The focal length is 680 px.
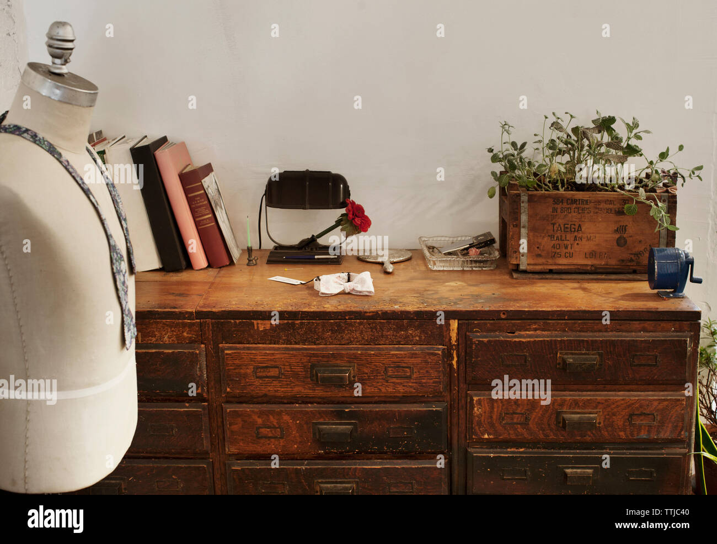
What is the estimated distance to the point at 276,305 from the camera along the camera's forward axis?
1818 millimetres

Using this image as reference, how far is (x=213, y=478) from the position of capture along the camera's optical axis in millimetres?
1896

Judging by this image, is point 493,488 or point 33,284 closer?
point 33,284

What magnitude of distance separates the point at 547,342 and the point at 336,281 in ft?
1.95

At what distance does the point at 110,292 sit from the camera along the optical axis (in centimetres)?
144

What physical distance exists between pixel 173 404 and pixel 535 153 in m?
1.38

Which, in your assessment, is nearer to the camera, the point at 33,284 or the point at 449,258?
the point at 33,284

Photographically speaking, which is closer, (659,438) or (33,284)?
(33,284)

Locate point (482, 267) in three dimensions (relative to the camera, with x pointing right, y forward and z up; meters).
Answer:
(0.39, 2.13, 0.02)

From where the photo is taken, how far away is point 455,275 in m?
2.08

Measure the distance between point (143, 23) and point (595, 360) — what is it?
1709 mm

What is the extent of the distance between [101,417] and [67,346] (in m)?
0.18

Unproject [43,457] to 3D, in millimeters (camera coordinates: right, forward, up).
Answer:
(-634, 1377, -373)

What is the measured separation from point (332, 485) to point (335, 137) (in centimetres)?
110

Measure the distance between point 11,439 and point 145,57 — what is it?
133 centimetres

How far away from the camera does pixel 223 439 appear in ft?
6.14

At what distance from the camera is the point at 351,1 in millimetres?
2160

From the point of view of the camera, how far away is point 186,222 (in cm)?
209

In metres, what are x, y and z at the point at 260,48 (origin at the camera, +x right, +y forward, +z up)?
(-0.31, 2.20, 0.72)

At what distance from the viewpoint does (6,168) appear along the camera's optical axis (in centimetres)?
128

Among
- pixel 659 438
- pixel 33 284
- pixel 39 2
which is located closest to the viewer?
pixel 33 284

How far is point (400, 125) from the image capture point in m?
2.25

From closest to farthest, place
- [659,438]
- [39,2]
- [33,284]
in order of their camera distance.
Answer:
[33,284] → [659,438] → [39,2]
